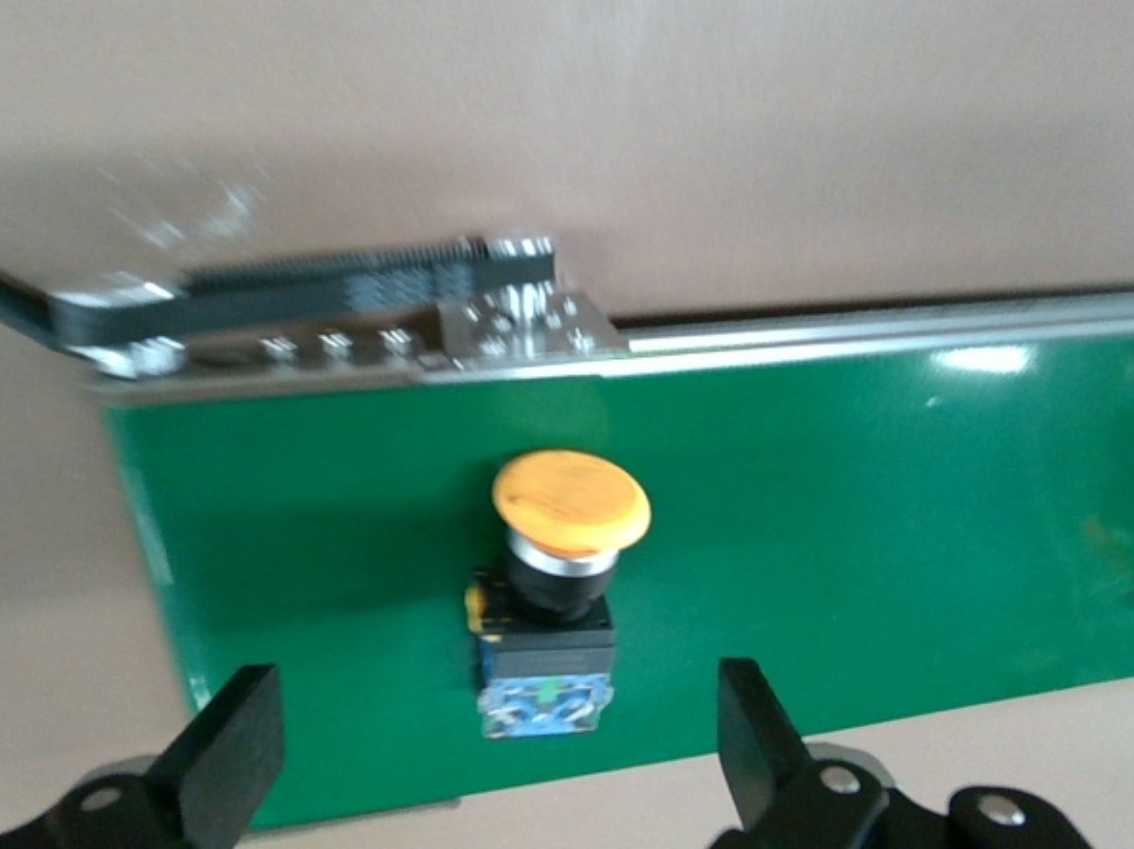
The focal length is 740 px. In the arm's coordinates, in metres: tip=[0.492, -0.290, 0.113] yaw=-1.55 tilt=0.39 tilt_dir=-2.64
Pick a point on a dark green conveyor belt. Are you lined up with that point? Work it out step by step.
Dark green conveyor belt: pixel (888, 542)
Going straight down, the gripper lands at: (480, 543)
Gap right in the picture: about 0.131 m
Gap up in the picture: about -0.019 m
Picture right, in the arm's axes = (cos(yaw), sin(yaw)) = (cos(-1.55), sin(-1.55)) = (0.021, -1.000)
Picture up, in the arm's axes = (-sin(yaw), cos(yaw)) = (1.000, 0.021)
Move = gap right * picture right + gap up * picture up = 0.131 * (0.021, -1.000) + (-0.019) * (1.000, 0.021) = (-0.016, -0.131) m
Target = tip + move = (0.492, -0.290) + (-0.016, -0.131) = (0.476, -0.421) m
Distance to move = sqrt((-0.016)^2 + (-0.131)^2) = 0.132 m
Lined up (within 0.02 m)? 0.132 >= 0.02, so no
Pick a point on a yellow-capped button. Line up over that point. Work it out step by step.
Yellow-capped button: pixel (557, 591)
Going straight down, the gripper lands at: (480, 543)
Gap right in the picture: about 0.019 m
Gap up in the picture: about -0.003 m
Picture right, in the arm's axes = (cos(yaw), sin(yaw)) = (cos(-1.55), sin(-1.55)) = (0.021, -1.000)
Picture up, in the arm's axes = (-sin(yaw), cos(yaw)) = (1.000, 0.021)
Move = gap right * picture right + gap up * picture up = 0.019 * (0.021, -1.000) + (-0.003) * (1.000, 0.021) = (-0.003, -0.019) m
Target = tip + move = (0.492, -0.290) + (-0.003, -0.019) = (0.489, -0.309) m
Distance to move = sqrt((-0.003)^2 + (-0.019)^2) = 0.019 m
Already lined up (within 0.02 m)? 0.019 < 0.02, so yes
